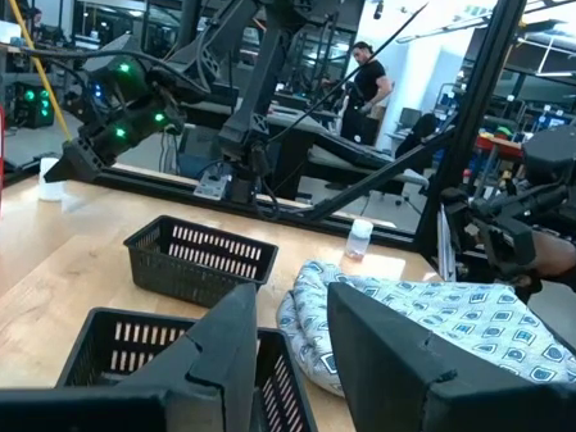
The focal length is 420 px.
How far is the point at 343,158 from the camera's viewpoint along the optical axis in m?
1.305

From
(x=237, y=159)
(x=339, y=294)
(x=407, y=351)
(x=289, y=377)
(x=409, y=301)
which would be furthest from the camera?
(x=237, y=159)

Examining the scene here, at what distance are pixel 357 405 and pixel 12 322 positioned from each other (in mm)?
373

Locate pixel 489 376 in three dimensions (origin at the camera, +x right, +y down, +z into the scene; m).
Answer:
(0.029, 0.023, 0.061)

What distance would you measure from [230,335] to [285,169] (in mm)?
1139

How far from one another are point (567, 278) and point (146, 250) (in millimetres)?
512

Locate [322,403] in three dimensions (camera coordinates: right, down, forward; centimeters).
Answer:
(2.9, 16.0, 35.5)

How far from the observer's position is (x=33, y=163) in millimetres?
713

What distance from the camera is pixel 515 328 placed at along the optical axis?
44.9 cm

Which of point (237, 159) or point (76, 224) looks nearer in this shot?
point (76, 224)

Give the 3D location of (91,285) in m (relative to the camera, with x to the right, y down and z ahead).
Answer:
(-0.214, 0.076, 0.435)

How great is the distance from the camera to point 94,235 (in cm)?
55.1

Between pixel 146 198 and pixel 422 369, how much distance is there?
2.430 feet

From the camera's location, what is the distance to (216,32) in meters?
0.608

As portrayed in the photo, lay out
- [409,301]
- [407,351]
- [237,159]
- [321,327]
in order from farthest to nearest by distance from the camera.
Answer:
[237,159] > [409,301] > [321,327] > [407,351]

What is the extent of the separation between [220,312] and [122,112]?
1.807 feet

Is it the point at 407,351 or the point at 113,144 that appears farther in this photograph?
the point at 113,144

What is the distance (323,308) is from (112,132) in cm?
38.0

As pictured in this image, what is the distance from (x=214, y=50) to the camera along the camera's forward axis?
0.612 metres

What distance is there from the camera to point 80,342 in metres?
0.268

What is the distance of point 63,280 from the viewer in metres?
0.429

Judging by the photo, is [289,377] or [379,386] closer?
[379,386]

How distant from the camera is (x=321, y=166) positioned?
49.96 inches
